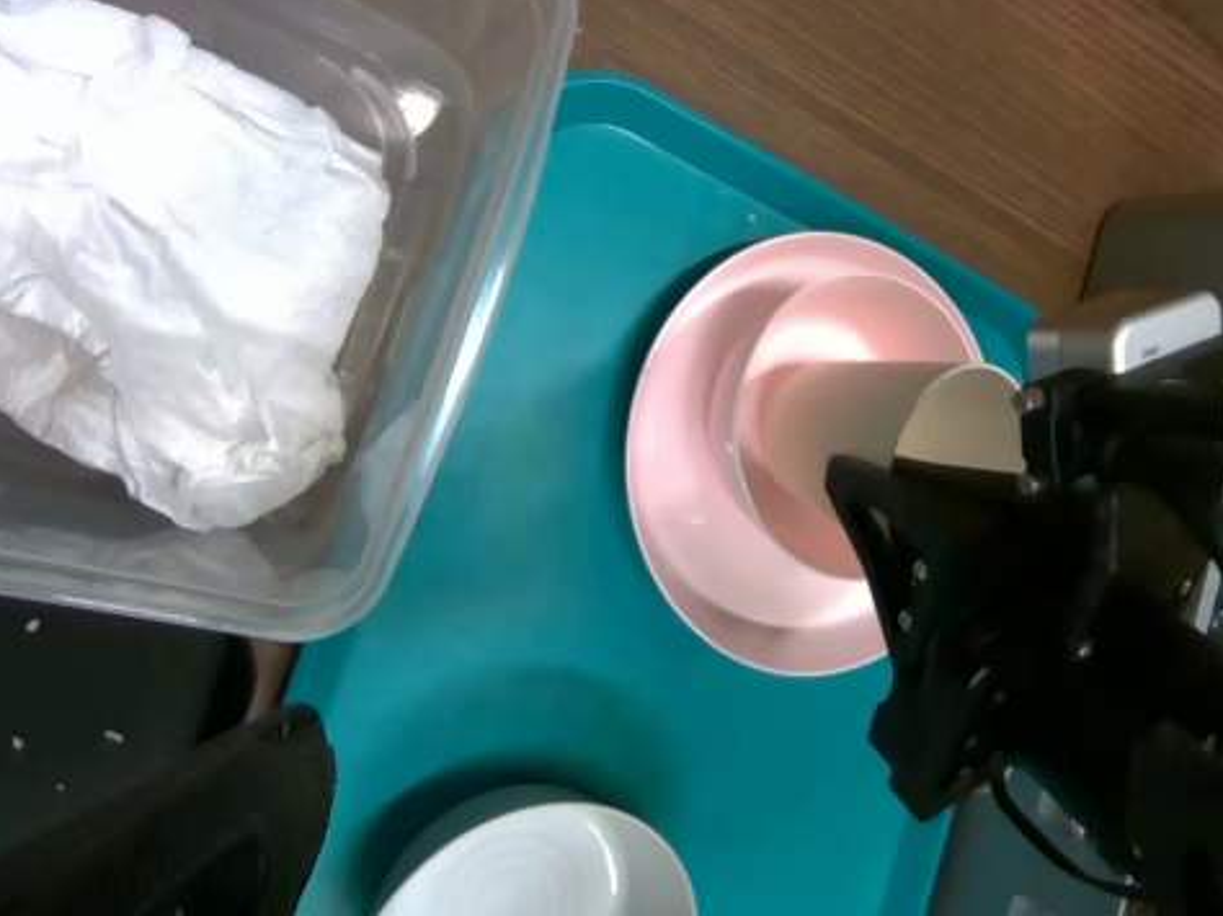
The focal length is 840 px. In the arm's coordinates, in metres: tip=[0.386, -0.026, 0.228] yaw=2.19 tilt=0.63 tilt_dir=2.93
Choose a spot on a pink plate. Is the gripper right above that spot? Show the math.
Pink plate: at (788, 617)
Where the gripper would land: (425, 522)
Offset right in the picture ≈ 0.148 m
Offset up in the picture ≈ -0.049 m
Picture right, in the arm's axes = (cos(yaw), sin(yaw)) = (cos(2.19), sin(2.19)) = (-0.580, 0.814)
Picture up, in the arm's axes = (-sin(yaw), cos(yaw)) = (-0.814, -0.580)
Move = offset right × picture right + offset up × picture up = 0.148 × (-0.580, 0.814) + (-0.049) × (-0.814, -0.580) = (-0.046, 0.149) m
Goal = tip + move = (0.386, -0.026) + (-0.046, 0.149) = (0.340, 0.123) m
Length of the move = √((-0.046)² + 0.149²) = 0.156 m
Lined up (within 0.02 m)? 0.156 ≥ 0.02, so no
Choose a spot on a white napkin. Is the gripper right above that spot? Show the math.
White napkin: at (150, 205)
Where the gripper would land: (425, 522)
Offset right in the picture ≈ -0.076 m
Offset up in the picture ≈ 0.095 m
Picture right, in the arm's axes = (cos(yaw), sin(yaw)) = (cos(2.19), sin(2.19)) = (-0.580, 0.814)
Picture up, in the arm's axes = (-sin(yaw), cos(yaw)) = (-0.814, -0.580)
Move = offset right × picture right + offset up × picture up = -0.076 × (-0.580, 0.814) + 0.095 × (-0.814, -0.580) = (-0.033, -0.117) m
Goal = tip + move = (0.386, -0.026) + (-0.033, -0.117) = (0.353, -0.143) m
Length of the move = √((-0.033)² + (-0.117)²) = 0.122 m
Lined up (within 0.02 m)? 0.122 ≥ 0.02, so no
